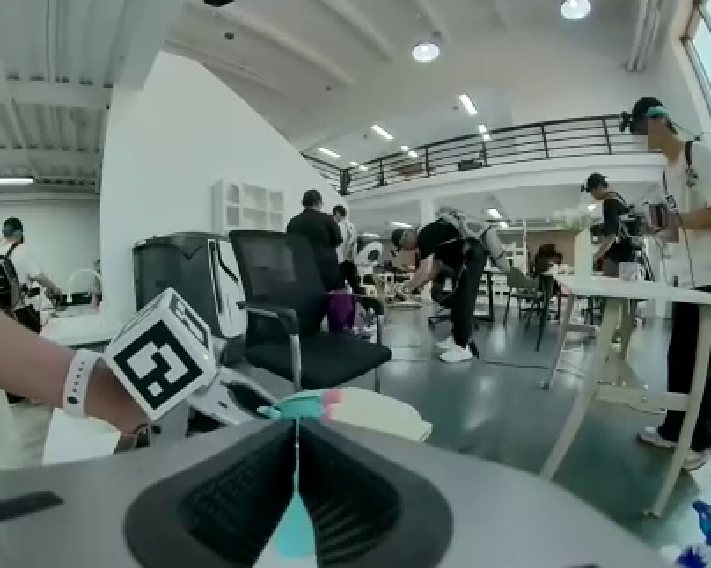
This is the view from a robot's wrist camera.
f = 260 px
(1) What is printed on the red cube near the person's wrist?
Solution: The cube is white, not red, and it has a black square marker pattern printed on it.
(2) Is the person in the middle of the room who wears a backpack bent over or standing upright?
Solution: Bent over
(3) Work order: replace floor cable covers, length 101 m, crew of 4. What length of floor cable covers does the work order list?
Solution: 101 m
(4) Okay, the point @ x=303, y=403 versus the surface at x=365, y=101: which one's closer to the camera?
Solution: point @ x=303, y=403
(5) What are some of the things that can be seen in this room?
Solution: People, chairs, tables, a railing, ceiling lights, a marker cube
